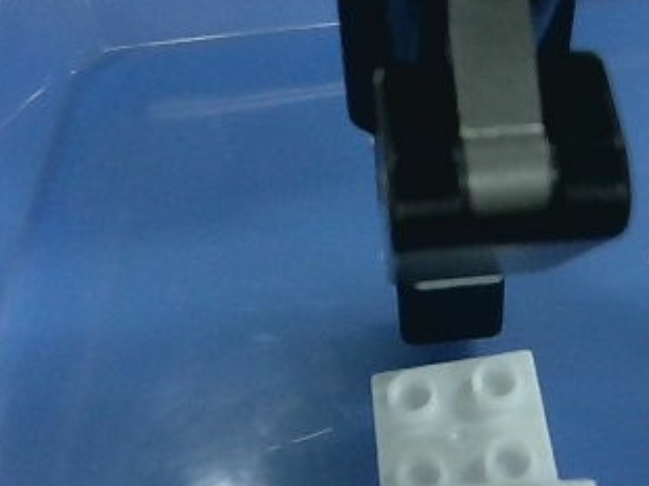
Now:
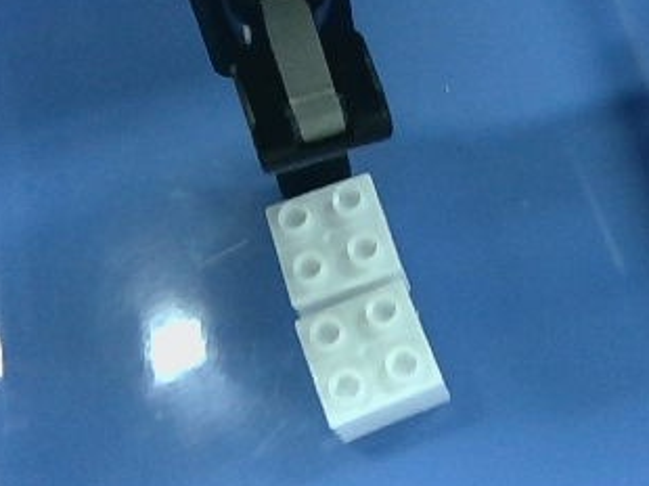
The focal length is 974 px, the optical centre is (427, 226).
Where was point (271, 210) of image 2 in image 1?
[379, 379]
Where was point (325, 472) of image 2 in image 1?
out of view
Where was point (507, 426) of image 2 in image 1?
out of view
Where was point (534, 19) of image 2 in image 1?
out of view
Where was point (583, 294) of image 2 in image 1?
out of view
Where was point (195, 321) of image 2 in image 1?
out of view
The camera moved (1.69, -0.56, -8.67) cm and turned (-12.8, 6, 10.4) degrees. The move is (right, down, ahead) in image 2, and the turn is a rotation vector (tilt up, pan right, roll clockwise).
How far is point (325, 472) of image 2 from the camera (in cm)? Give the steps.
In image 1: out of view, so can't triangulate
Depth by eye ≈ 26.5 cm
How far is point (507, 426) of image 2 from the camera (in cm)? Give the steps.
In image 1: out of view, so can't triangulate
Depth by eye ≈ 26.4 cm
